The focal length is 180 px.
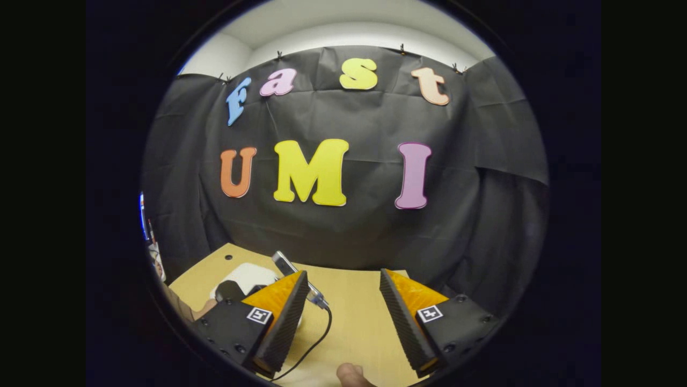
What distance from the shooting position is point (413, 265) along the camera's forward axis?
748 mm

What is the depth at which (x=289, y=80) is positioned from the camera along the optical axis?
67.9cm

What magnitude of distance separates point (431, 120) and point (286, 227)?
0.900 metres

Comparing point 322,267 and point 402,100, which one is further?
point 322,267

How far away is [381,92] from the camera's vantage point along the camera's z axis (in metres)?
0.653

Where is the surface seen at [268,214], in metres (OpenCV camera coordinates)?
(-0.382, 0.101, 0.772)

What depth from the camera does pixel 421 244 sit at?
2.398 feet

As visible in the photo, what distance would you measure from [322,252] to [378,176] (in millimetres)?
476

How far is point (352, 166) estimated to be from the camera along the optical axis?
2.232 feet

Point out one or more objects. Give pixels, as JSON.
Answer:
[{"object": "cable", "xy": [330, 322]}]

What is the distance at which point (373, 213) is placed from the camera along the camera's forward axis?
687 millimetres

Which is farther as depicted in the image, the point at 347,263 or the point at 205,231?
the point at 205,231

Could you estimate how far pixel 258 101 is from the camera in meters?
0.731

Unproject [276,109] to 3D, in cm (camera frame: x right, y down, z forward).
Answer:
(-35.0, -50.2, 70.6)

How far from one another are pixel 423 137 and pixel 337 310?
2.875ft

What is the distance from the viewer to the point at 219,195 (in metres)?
0.841

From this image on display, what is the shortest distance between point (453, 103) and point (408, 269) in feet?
3.372

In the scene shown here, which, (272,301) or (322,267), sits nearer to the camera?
(272,301)
